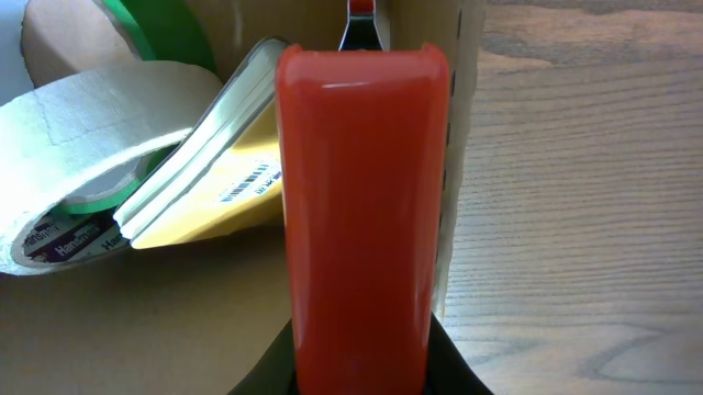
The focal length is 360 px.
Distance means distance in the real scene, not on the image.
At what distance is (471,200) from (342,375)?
147 millimetres

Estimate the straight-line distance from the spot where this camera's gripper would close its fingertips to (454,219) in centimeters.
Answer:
11.7

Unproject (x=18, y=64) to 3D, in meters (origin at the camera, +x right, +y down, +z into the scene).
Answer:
(-0.141, -0.056, 0.148)

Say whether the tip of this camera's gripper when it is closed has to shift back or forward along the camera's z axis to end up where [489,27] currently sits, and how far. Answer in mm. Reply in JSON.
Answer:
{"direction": "forward", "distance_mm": 58}

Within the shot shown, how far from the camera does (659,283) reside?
22.0 centimetres

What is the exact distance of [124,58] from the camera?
0.491 feet

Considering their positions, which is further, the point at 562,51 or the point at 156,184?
the point at 562,51

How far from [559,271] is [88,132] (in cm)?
23.7

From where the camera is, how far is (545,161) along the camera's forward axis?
182 mm

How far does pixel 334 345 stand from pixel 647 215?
0.22 meters

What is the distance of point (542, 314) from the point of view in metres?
0.23

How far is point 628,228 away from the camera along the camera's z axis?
0.660 feet

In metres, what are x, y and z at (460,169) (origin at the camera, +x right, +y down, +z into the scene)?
(0.055, -0.015, 0.183)

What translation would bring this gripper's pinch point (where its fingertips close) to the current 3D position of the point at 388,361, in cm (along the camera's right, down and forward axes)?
(0.7, -0.5, -3.3)

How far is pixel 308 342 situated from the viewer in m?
0.06

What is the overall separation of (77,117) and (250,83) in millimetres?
45

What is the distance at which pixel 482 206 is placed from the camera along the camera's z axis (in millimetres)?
193

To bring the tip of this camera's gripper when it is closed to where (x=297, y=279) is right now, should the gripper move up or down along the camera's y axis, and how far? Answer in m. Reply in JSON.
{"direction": "up", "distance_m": 0.020}

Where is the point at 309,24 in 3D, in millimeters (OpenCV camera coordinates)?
(-19, -73, 149)

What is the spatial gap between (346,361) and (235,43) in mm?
140

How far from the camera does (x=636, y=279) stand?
21.8cm

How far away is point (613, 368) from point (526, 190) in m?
0.17

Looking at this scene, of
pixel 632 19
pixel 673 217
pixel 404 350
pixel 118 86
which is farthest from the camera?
pixel 673 217

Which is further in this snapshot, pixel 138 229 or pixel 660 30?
pixel 660 30

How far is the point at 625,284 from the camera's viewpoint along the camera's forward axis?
0.22m

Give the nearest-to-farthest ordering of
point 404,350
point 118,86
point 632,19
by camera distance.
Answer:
point 404,350
point 118,86
point 632,19

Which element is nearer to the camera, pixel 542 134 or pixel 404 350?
pixel 404 350
